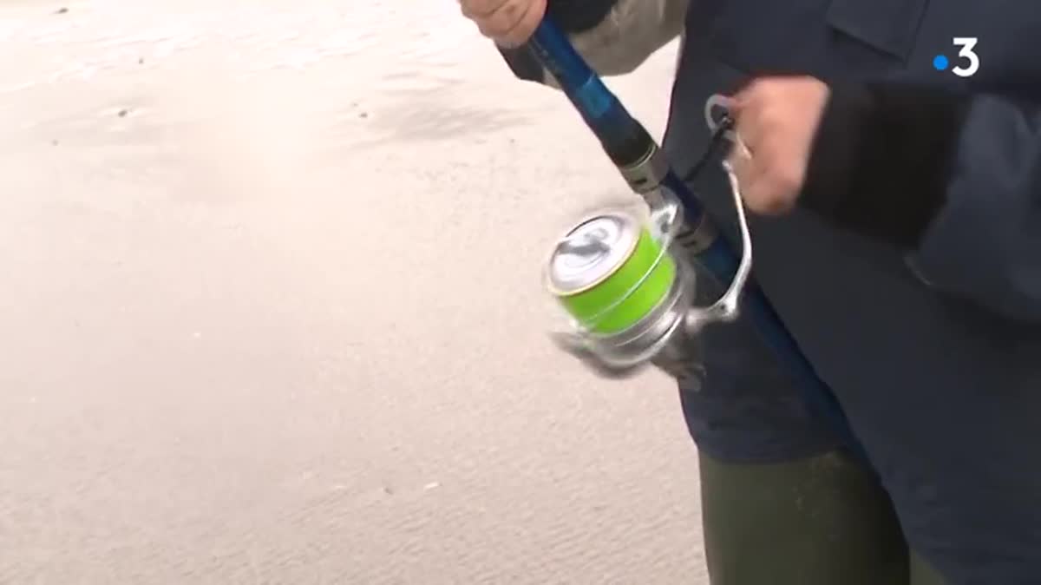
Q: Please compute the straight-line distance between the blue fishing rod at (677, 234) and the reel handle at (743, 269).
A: 0.07 m.
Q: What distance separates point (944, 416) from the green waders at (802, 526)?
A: 0.27 m.
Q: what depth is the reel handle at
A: 1.23 m.
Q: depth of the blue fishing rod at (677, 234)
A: 1.29 m.
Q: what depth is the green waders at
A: 1.47 m.
